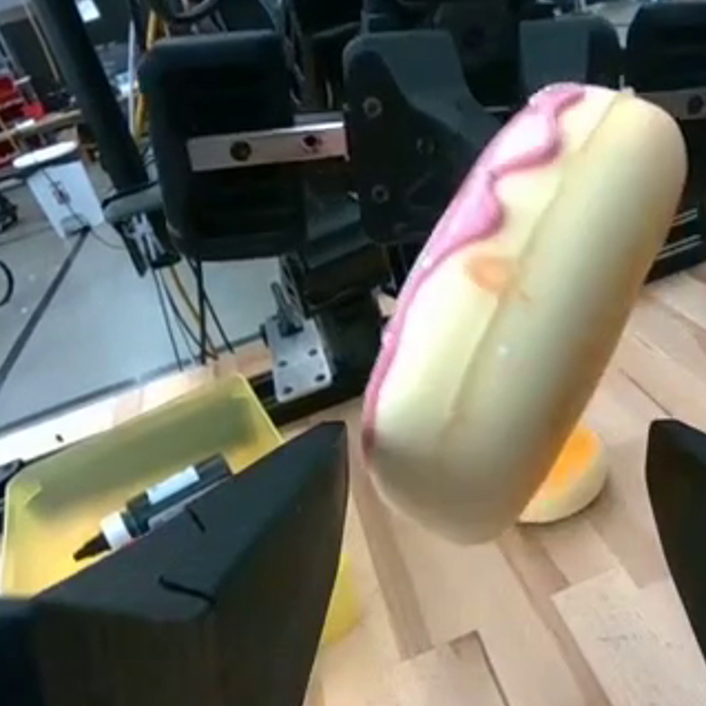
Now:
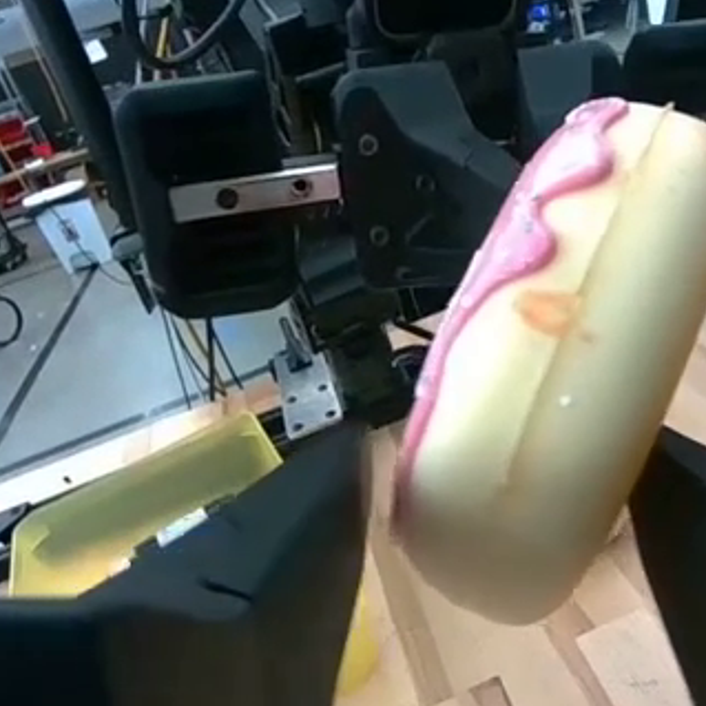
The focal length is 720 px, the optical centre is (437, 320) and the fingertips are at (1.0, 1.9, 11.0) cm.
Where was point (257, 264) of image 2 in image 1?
[269, 213]
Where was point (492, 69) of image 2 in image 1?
[497, 38]
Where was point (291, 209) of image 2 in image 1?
[301, 163]
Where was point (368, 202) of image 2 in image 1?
[371, 162]
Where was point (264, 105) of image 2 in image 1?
[279, 62]
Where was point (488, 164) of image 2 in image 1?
[477, 131]
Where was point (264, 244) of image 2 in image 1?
[275, 195]
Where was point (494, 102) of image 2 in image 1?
[495, 70]
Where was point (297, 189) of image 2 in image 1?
[307, 144]
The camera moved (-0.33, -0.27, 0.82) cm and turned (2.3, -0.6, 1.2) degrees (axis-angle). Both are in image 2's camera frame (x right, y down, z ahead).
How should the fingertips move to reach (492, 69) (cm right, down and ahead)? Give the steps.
Same point in image 1: (497, 38)
Lens distortion: small
Without the rotation = (497, 38) rotated by (-2.3, 0.6, -1.2) degrees = (498, 69)
Disparity in x = 498 - 492 = 6 px, too small to triangulate
Depth by eye: about 20.6 cm
Right of the camera = (x - centre x) * depth / focal length = (492 - 437) * 20.6 / 720 = 1.6 cm
Down from the camera = (y - centre y) * depth / focal length = (69 - 320) * 20.6 / 720 = -7.2 cm
Offset = (right, down, depth) - fingertips = (1.6, -7.2, 20.6) - (1.0, 1.9, 11.0) = (0.6, -9.1, 9.6) cm
Between the fingers? no
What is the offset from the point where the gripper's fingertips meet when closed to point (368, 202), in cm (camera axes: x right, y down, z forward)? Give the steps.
Same point in image 1: (371, 162)
Lens distortion: small
Without the rotation = (371, 162) rotated by (-2.3, 0.6, -1.2) degrees = (376, 193)
Disparity in y = 193 - 202 = -9 px, too small to triangulate
Depth by eye: about 18.4 cm
Right of the camera = (x - centre x) * depth / focal length = (368 - 437) * 18.4 / 720 = -1.8 cm
Down from the camera = (y - centre y) * depth / focal length = (202 - 320) * 18.4 / 720 = -3.0 cm
Offset = (right, down, depth) - fingertips = (-1.8, -3.0, 18.4) - (1.0, 1.9, 11.0) = (-2.8, -4.9, 7.4) cm
Between the fingers? no
